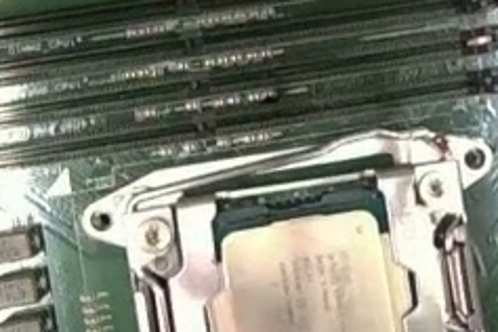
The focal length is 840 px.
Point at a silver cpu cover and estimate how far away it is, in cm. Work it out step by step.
Location: (343, 284)
Edge pixels: (138, 325), (475, 271)
Span in the image = √((475 - 138)² + (325 - 271)²) = 341 px
True span ≈ 8.3 cm
Depth = focal length × true span / span in the image = 840 × 8.3 / 341 = 20.4 cm
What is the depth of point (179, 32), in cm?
20.6
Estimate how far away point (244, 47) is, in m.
0.207
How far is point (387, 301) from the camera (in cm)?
20.2
